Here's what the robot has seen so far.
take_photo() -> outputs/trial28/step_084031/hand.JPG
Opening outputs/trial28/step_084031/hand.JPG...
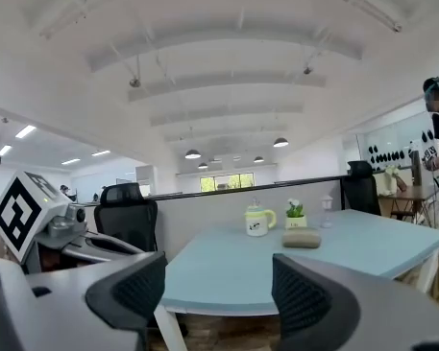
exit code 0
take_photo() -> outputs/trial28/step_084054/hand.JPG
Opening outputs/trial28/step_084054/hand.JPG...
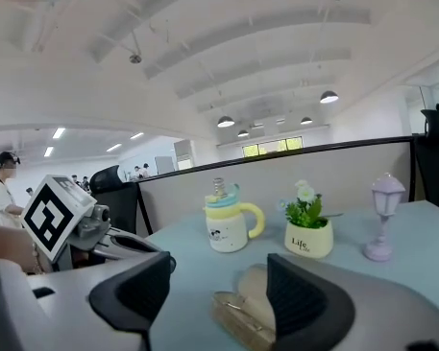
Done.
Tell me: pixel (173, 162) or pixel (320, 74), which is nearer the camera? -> pixel (320, 74)
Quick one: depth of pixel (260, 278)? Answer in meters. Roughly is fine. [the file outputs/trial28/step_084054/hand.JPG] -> 0.2 m
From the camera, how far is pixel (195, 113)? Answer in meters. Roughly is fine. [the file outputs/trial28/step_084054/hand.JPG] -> 5.2 m
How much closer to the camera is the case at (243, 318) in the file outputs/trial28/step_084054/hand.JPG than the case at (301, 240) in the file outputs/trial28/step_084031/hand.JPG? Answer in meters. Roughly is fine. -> 0.4 m
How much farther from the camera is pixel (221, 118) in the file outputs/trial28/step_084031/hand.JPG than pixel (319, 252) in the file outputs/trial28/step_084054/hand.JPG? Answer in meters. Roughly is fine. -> 4.4 m
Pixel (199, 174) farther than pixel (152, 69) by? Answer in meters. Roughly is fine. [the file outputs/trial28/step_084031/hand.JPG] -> 3.9 m
